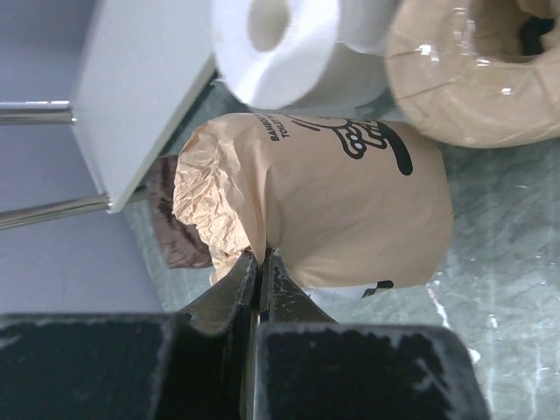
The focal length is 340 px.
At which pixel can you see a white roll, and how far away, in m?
[280, 44], 0.213 m

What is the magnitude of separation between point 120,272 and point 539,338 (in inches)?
24.67

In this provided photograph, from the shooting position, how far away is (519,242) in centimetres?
23.7

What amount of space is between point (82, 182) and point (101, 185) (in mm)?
154

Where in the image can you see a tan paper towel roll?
(350, 202)

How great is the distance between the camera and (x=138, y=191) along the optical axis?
1.926ft

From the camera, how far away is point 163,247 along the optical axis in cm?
33.1

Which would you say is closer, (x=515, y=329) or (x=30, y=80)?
(x=515, y=329)

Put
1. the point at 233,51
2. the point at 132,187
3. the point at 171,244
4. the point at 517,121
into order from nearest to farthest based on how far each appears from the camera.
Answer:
the point at 517,121, the point at 233,51, the point at 171,244, the point at 132,187

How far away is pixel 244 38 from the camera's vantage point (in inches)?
9.06

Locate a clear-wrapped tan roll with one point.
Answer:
(472,70)

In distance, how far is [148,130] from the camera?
414mm

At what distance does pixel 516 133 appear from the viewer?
0.133 meters

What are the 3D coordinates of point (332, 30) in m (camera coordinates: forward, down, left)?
(0.186, -0.100, -0.029)

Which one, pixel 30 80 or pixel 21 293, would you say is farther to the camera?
pixel 30 80

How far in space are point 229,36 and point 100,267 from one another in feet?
1.744

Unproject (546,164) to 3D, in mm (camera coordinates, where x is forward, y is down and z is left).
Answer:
(217, -31, -172)

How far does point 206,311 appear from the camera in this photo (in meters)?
0.088

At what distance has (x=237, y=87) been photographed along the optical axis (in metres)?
0.243
